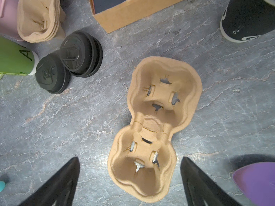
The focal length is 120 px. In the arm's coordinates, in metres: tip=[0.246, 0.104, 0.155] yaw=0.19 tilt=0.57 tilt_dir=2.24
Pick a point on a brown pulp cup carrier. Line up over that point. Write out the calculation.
Brown pulp cup carrier: at (156, 126)
Where the gripper would land: (146, 132)
Gap right in the picture ≈ 0.016 m
Gap up in the picture ≈ 0.009 m
Picture right, in the arm's axes = (cos(yaw), sin(yaw)) = (cos(0.19), sin(0.19)) = (0.982, 0.189)
Picture up, in the arm's axes = (-sin(yaw), cos(yaw)) = (-0.189, 0.982)
Move = gap right × picture right + gap up × picture up = 0.016 × (0.982, 0.189) + 0.009 × (-0.189, 0.982) = (0.014, 0.012) m
Goal = tip + move = (0.246, 0.104) + (0.014, 0.012) = (0.260, 0.116) m
Distance to move = √(0.014² + 0.012²) = 0.018 m
Already lined up (within 0.02 m)? 0.018 < 0.02, so yes
